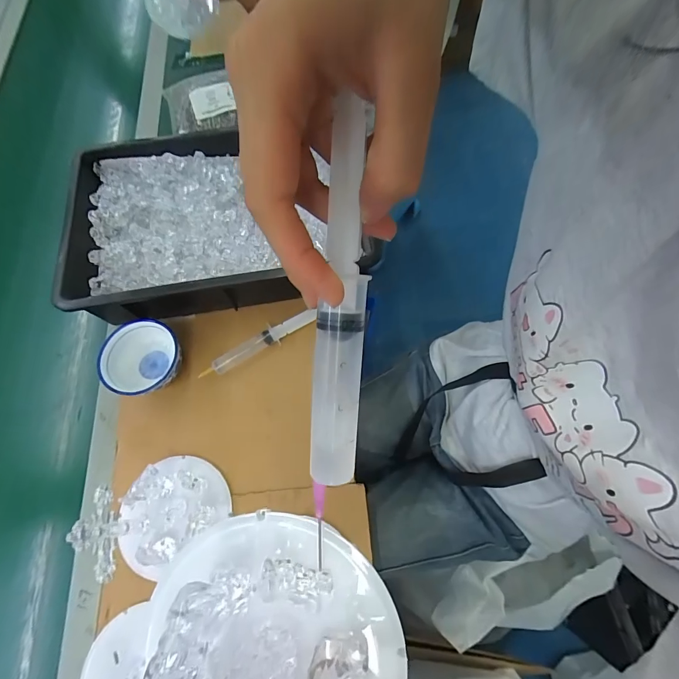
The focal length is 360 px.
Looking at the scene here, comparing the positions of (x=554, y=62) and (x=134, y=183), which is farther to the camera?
(x=134, y=183)

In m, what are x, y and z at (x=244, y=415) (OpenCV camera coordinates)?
(-0.127, 0.102, 0.482)

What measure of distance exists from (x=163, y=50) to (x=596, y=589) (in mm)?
1392

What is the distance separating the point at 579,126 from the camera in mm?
238

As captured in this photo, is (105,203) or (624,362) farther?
(105,203)

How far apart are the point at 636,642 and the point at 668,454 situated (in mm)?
793

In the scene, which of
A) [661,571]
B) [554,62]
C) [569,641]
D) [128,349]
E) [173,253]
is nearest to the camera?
[554,62]

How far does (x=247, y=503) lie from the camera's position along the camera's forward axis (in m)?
0.431

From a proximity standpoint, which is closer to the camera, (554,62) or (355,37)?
(355,37)

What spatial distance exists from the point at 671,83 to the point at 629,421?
8.17 inches

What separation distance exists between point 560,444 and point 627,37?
275 millimetres

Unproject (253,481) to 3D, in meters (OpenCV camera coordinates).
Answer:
(-0.106, 0.175, 0.445)

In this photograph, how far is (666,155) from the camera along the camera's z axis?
0.193 m

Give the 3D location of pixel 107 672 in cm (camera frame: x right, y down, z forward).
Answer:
(-23.9, 34.2, 36.9)

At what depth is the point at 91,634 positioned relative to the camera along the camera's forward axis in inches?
15.24

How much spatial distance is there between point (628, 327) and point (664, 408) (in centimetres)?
5.4

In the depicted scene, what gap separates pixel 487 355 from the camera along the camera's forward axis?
1.692 feet

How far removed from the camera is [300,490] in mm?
438

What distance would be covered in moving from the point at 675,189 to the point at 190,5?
869 millimetres

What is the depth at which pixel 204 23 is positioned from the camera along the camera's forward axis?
71.8 centimetres

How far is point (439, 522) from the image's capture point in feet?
1.638

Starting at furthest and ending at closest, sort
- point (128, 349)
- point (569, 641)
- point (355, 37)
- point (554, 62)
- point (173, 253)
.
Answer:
1. point (569, 641)
2. point (173, 253)
3. point (128, 349)
4. point (554, 62)
5. point (355, 37)

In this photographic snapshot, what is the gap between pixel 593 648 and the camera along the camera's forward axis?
0.969m
